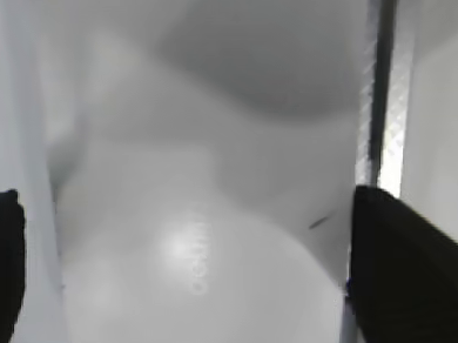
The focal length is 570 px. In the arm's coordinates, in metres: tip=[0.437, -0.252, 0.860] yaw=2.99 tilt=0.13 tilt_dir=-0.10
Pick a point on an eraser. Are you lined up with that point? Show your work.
Eraser: at (206, 163)
Going straight down, the gripper lands at: (184, 223)
Error right in the picture ≈ 0.005 m
Error up in the picture ≈ 0.014 m
Picture right, in the arm's axes = (cos(yaw), sin(yaw)) = (cos(2.99), sin(2.99)) = (-0.989, 0.151)
Picture up, in the arm's axes = (-sin(yaw), cos(yaw)) = (-0.151, -0.989)
Move = error right × picture right + error up × picture up = 0.005 × (-0.989, 0.151) + 0.014 × (-0.151, -0.989) = (-0.007, -0.013) m
Goal = tip + move = (0.437, -0.252) + (-0.007, -0.013) = (0.430, -0.265) m
Distance to move = √((-0.007)² + (-0.013)²) = 0.015 m
Lined up (within 0.02 m)? 0.015 < 0.02, so yes
